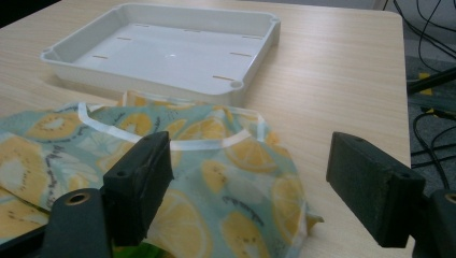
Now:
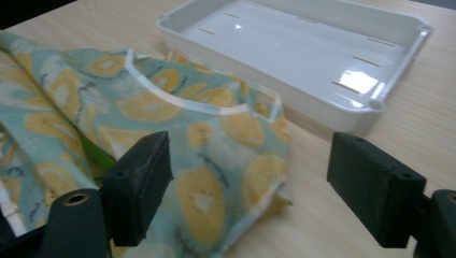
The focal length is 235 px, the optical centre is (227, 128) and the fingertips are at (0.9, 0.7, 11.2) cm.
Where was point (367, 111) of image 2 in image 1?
[230, 90]
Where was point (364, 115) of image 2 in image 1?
[229, 94]
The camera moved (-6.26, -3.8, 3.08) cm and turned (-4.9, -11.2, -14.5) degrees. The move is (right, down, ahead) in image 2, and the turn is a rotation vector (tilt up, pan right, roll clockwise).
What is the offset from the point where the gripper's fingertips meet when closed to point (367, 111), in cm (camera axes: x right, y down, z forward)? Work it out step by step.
In image 1: (230, 90)
Lens distortion: small
With the camera's turn undone = (230, 90) rotated by (4.9, 11.2, 14.5) degrees = (289, 76)
Shift in x = 289 − 367 = -78 px
Pixels from centre = 289 − 227 = 62 px
Depth = (focal length × move right − pixels from centre × move ahead) / shift = (235 × (-6.26) − 62 × 3.08) / (-78) = (-1471.1 − 190.96) / (-78) = -1662.06 / (-78) = 21.3 cm
Right of the camera = (x − centre x) × depth / focal length = (367 − 227) × 21.3 / 235 = 12.7 cm
Down from the camera = (y − centre y) × depth / focal length = (111 − 128) × 21.3 / 235 = -1.5 cm
Offset = (right, down, depth) − fingertips = (12.7, -1.5, 21.3) − (0.9, 0.7, 11.2) = (11.8, -2.2, 10.1) cm
Between the fingers? no
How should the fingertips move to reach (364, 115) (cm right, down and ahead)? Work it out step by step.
In image 1: (229, 94)
Lens distortion: small
With the camera's turn undone = (229, 94) rotated by (4.9, 11.2, 14.5) degrees = (287, 80)
Shift in x = 287 − 364 = -77 px
Pixels from centre = 287 − 227 = 60 px
Depth = (focal length × move right − pixels from centre × move ahead) / shift = (235 × (-6.26) − 60 × 3.08) / (-77) = (-1471.1 − 184.8) / (-77) = -1655.9 / (-77) = 21.5 cm
Right of the camera = (x − centre x) × depth / focal length = (364 − 227) × 21.5 / 235 = 12.5 cm
Down from the camera = (y − centre y) × depth / focal length = (115 − 128) × 21.5 / 235 = -1.2 cm
Offset = (right, down, depth) − fingertips = (12.5, -1.2, 21.5) − (0.9, 0.7, 11.2) = (11.6, -1.9, 10.3) cm
Between the fingers? no
